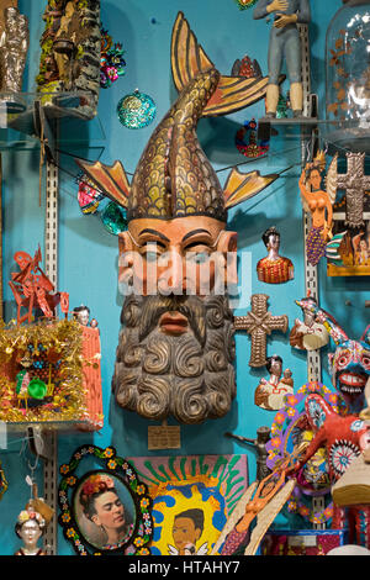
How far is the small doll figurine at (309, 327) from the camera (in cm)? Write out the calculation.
Endpoints: (309, 296), (309, 351)
Actual size ≈ 14.3 cm
Size in pixels = 351 - 296 = 55 px
Focal length ≈ 970 px
Depth = focal length × actual size / size in pixels = 970 × 14.3 / 55 = 252.2 cm
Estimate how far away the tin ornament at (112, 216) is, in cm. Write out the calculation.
Endpoints: (113, 202), (114, 235)
Actual size ≈ 9.2 cm
Size in pixels = √((114 - 113)² + (235 - 202)²) = 33 px
Depth = focal length × actual size / size in pixels = 970 × 9.2 / 33 = 270.4 cm
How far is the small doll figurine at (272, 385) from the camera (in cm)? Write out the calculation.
Endpoints: (280, 357), (260, 408)
Actual size ≈ 14.4 cm
Size in pixels = √((280 - 260)² + (408 - 357)²) = 55 px
Depth = focal length × actual size / size in pixels = 970 × 14.4 / 55 = 254.0 cm
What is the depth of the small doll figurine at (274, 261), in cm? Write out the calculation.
Endpoints: (274, 227), (273, 284)
Actual size ≈ 15.4 cm
Size in pixels = √((274 - 273)² + (284 - 227)²) = 57 px
Depth = focal length × actual size / size in pixels = 970 × 15.4 / 57 = 262.1 cm
